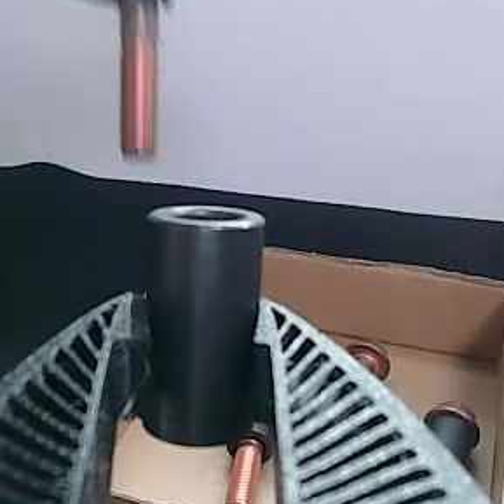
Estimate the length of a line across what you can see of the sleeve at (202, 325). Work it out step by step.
Actual size ≈ 1.7 cm
Edge pixels: (149, 322), (256, 329)
Size in pixels = √((256 - 149)² + (329 - 322)²) = 107 px
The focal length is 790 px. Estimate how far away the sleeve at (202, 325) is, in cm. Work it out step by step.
Distance = focal length · actual size / size in pixels = 790 · 1.7 / 107 = 12.6 cm
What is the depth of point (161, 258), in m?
0.12
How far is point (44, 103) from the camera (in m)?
0.53
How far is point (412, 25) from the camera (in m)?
0.43
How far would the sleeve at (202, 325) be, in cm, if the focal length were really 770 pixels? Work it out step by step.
Distance = focal length · actual size / size in pixels = 770 · 1.7 / 107 = 12.2 cm
